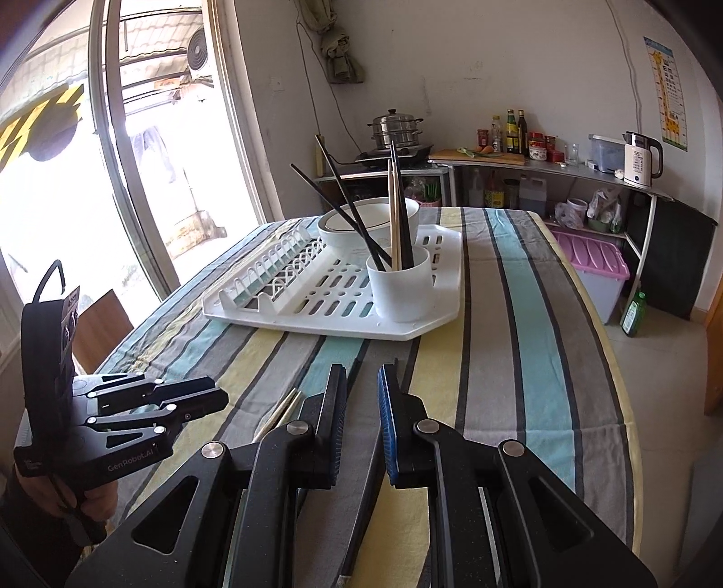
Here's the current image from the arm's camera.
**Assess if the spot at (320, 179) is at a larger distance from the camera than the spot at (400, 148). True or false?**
True

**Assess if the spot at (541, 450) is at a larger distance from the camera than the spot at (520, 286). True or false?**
False

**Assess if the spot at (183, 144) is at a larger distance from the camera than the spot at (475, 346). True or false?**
True

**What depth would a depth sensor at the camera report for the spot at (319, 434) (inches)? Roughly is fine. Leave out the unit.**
3

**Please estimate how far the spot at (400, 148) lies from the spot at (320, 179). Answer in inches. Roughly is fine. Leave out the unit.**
18

